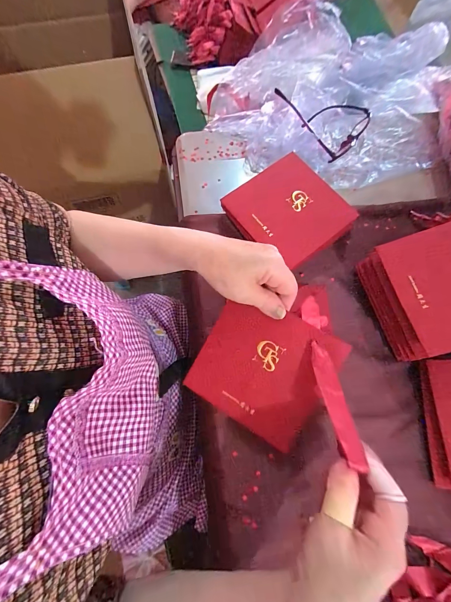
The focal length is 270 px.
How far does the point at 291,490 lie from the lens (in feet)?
0.982

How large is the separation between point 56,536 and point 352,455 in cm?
22.7

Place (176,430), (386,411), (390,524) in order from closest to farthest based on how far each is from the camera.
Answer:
(390,524) < (386,411) < (176,430)

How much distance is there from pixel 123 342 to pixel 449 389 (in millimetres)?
366

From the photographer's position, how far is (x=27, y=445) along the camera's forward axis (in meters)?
0.175

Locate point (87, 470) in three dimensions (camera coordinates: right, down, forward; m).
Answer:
(-0.103, 0.127, 0.201)

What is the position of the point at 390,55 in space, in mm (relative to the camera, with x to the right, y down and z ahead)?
(437, -652, 712)

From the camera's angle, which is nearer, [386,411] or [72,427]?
[72,427]

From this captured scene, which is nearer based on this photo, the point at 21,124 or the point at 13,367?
the point at 13,367

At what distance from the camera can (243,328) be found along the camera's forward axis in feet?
0.975

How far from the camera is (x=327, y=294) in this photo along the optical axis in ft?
1.237

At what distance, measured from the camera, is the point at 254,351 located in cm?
29.6

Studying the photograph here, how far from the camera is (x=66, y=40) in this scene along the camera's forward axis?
2.701 ft

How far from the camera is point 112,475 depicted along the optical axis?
0.744 ft

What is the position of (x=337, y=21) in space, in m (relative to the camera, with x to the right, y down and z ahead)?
(0.214, -0.535, 0.513)

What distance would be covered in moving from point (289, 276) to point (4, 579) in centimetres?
27.5

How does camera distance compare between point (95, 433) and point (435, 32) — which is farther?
point (435, 32)

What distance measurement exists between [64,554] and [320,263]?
38.8 centimetres

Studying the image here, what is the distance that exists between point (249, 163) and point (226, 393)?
0.372m

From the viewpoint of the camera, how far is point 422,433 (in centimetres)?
31.6

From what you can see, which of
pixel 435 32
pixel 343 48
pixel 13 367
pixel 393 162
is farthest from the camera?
pixel 435 32

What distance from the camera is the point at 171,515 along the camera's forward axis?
1.420 ft

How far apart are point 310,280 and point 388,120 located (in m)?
0.352
